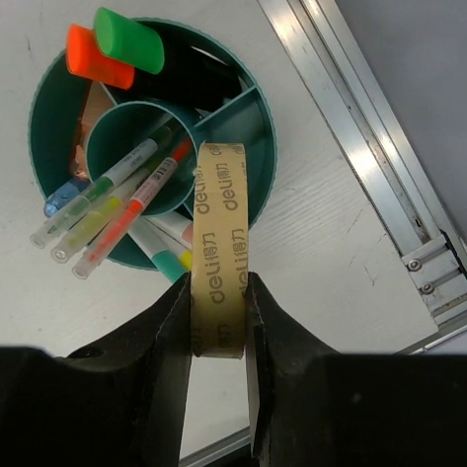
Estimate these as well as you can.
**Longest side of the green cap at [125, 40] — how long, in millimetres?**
37 millimetres or so.

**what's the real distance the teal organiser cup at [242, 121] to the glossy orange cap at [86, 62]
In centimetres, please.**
My estimate is 12.2 centimetres.

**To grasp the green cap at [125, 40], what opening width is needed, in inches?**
Probably around 0.9 inches.

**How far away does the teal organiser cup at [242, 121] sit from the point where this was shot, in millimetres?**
Roughly 289 millimetres from the viewpoint.

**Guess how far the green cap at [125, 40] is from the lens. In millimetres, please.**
It's about 194 millimetres away.

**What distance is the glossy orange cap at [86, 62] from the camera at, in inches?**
Its depth is about 7.8 inches.

